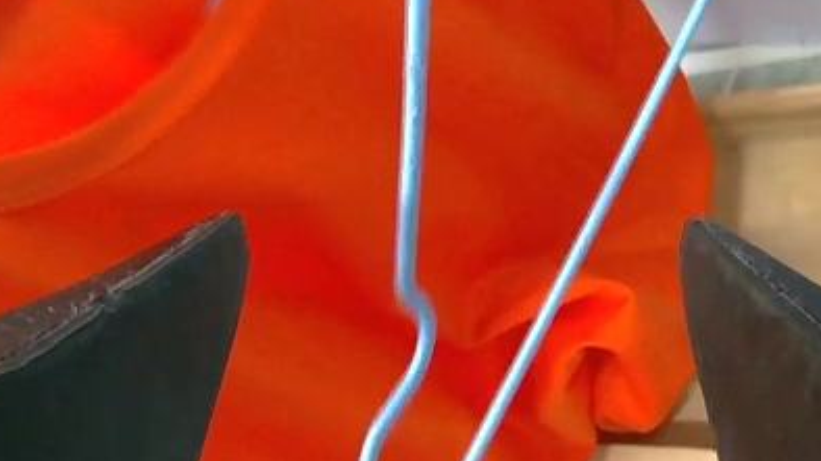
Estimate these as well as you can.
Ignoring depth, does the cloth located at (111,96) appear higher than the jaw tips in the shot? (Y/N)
Y.
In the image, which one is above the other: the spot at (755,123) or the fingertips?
The spot at (755,123).
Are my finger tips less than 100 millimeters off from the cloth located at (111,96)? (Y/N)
N.
